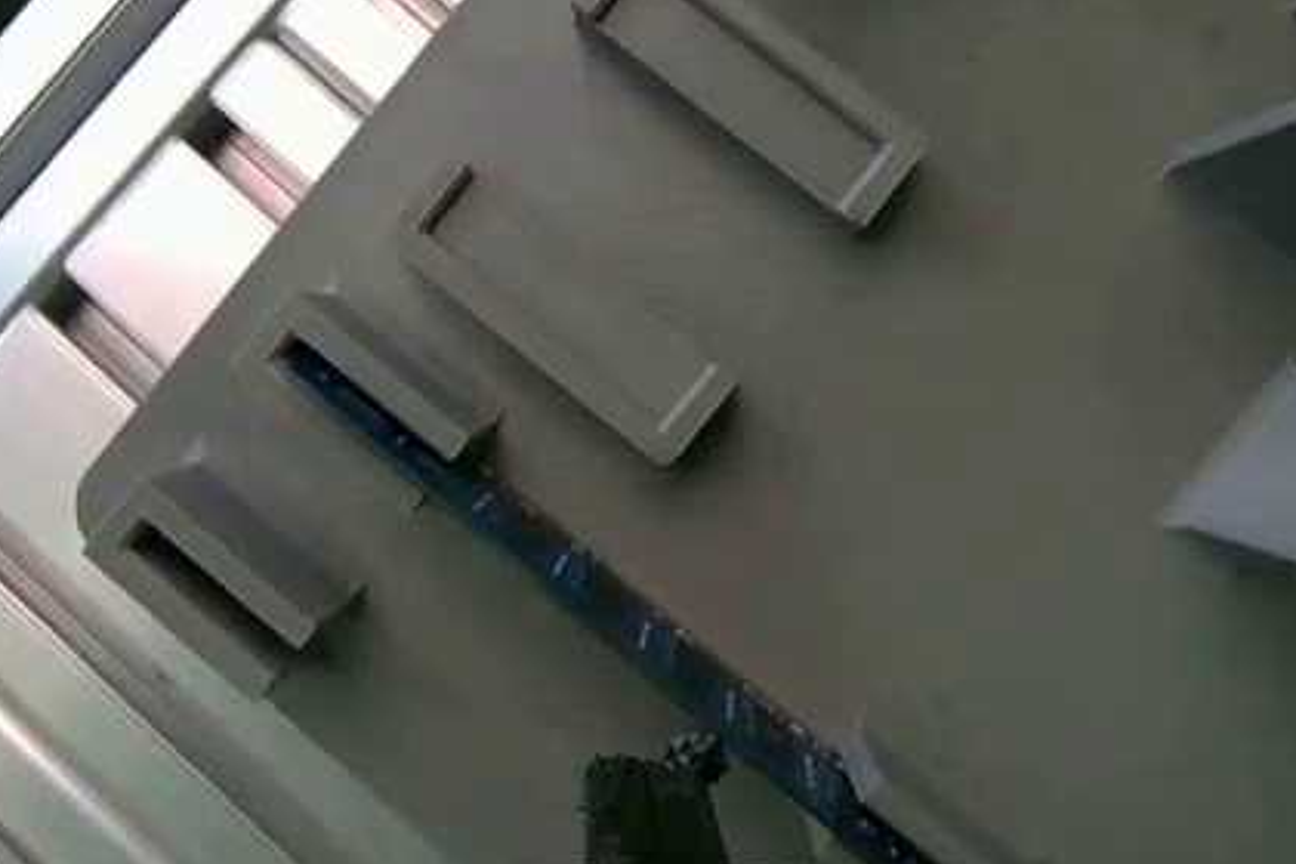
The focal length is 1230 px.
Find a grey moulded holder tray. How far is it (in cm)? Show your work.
Pixel: (732, 60)
Edge pixels: (716, 121), (784, 29)
Size in pixels = sqrt((784 - 716)^2 + (121 - 29)^2) = 114 px
Actual size: about 1.7 cm
Depth = focal length * actual size / size in pixels = 1230 * 1.7 / 114 = 18.3 cm
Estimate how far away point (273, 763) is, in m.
0.208
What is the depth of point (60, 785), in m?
0.211
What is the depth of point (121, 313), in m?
0.213
